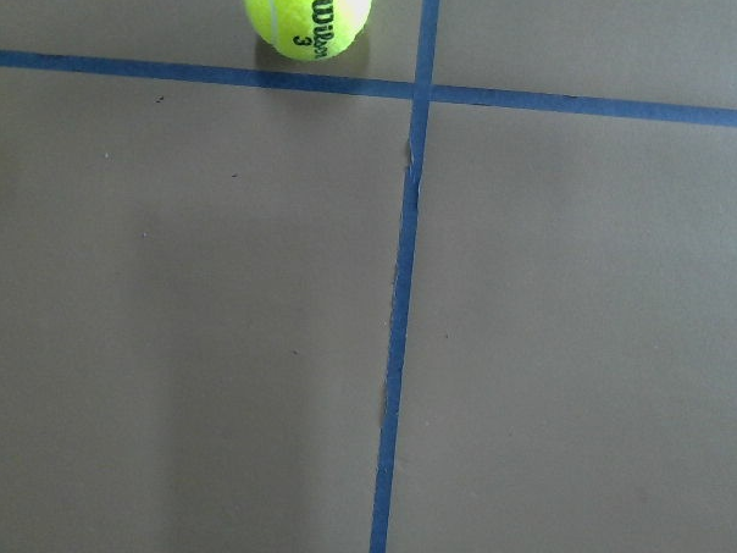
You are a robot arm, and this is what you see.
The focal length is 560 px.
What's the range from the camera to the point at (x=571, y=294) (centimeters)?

34.6 centimeters

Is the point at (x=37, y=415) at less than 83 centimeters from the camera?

Yes

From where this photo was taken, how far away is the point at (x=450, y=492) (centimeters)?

35.4 centimeters

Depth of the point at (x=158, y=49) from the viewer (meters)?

0.347 meters

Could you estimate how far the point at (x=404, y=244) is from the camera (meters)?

0.348 meters

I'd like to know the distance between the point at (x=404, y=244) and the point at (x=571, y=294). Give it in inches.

4.2 inches

